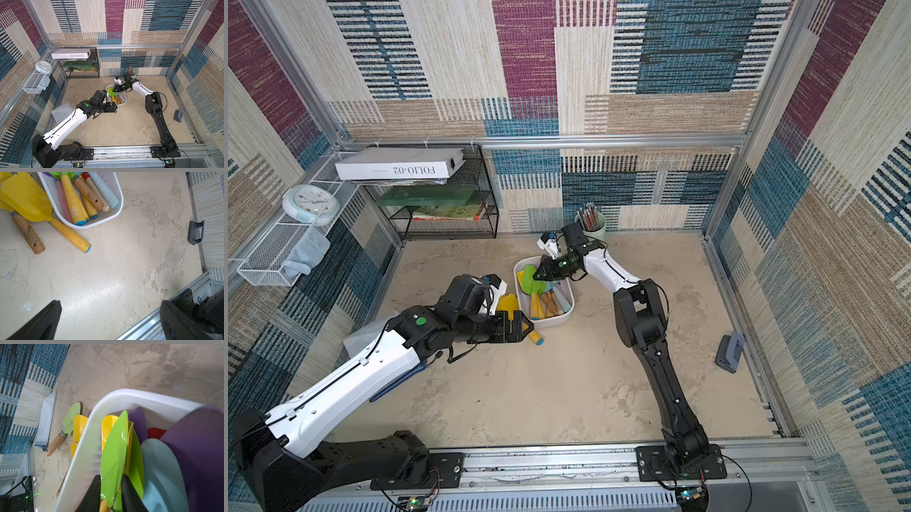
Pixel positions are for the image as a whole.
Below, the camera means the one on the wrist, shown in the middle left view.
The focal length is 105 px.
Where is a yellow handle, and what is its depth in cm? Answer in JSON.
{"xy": [69, 234], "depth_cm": 24.0}
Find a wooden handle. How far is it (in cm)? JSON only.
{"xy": [28, 234], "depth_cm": 20.0}
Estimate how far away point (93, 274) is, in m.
0.283
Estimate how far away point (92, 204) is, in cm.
23.9
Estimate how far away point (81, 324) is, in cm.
26.1
